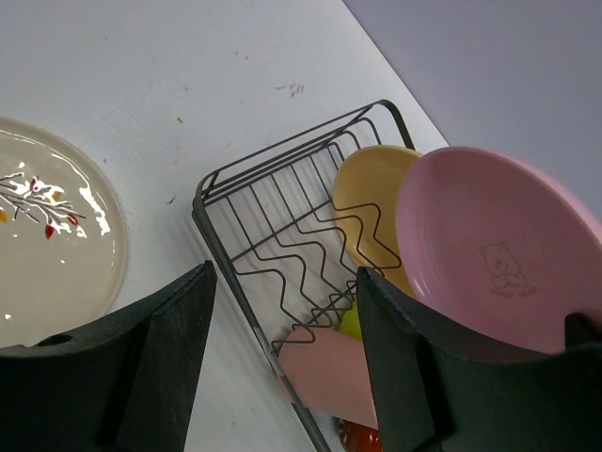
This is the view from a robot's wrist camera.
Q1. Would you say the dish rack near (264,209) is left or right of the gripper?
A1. left

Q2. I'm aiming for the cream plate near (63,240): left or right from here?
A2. left

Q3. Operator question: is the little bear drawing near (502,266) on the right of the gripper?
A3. yes

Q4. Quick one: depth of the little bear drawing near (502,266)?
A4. 0.270 m

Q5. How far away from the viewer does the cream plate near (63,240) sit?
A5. 0.317 m

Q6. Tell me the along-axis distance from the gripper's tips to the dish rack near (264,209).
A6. 0.207 m

